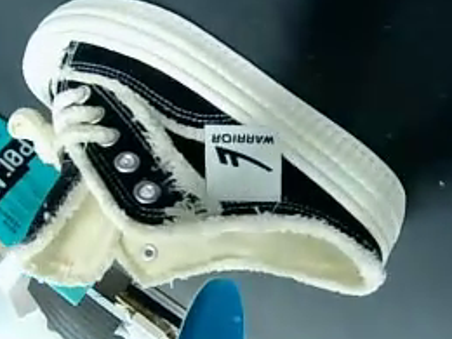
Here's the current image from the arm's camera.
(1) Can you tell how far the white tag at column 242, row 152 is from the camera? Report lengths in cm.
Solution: 15.1
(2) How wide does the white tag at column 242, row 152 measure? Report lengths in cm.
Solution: 3.2
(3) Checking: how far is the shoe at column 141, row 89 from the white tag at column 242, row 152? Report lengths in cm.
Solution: 5.7
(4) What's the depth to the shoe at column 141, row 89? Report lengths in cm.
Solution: 16.2
